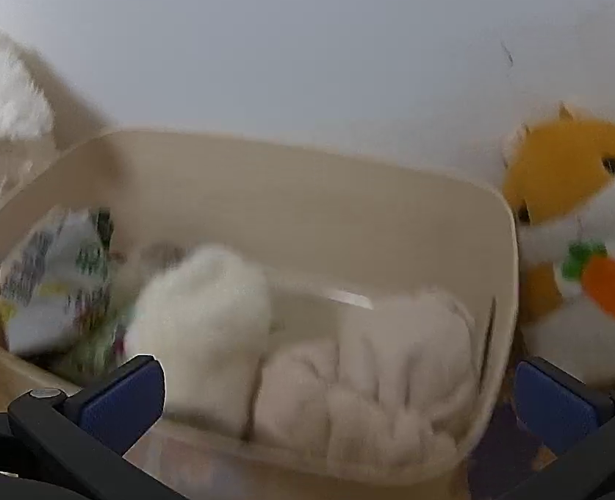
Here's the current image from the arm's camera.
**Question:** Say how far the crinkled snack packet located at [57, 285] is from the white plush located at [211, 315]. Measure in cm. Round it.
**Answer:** 11 centimeters.

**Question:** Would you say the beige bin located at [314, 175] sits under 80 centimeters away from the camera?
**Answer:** Yes.

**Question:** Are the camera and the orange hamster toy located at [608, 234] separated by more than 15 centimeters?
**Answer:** Yes.

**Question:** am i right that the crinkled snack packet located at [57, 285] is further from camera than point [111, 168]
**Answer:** No.

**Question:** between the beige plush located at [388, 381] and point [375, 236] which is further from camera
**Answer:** Point [375, 236].

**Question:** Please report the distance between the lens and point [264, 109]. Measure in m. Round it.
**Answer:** 0.38 meters.

